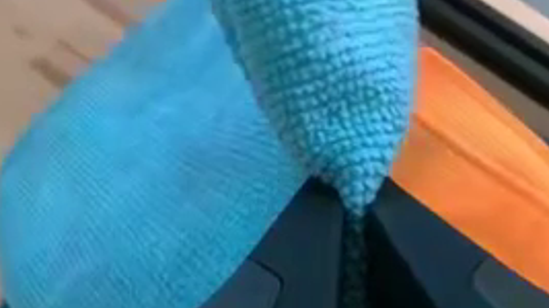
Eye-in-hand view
depth reading for the spot at pixel [465, 224] (inches) = 9
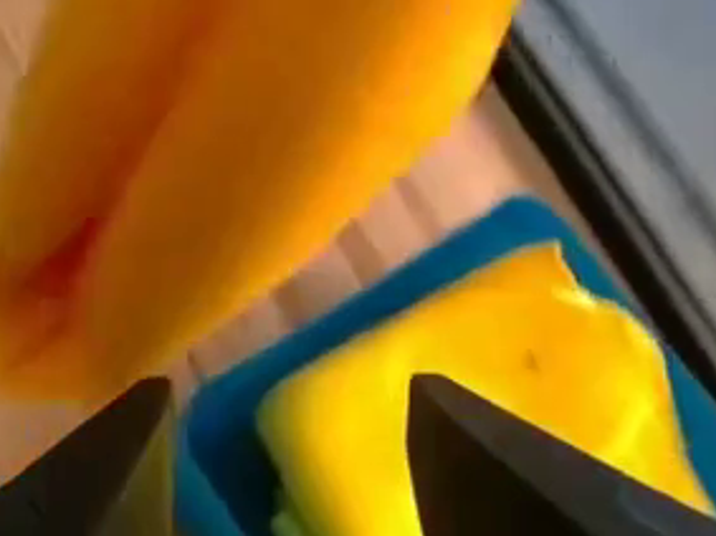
depth reading for the spot at pixel [618, 61] (inches) = 84
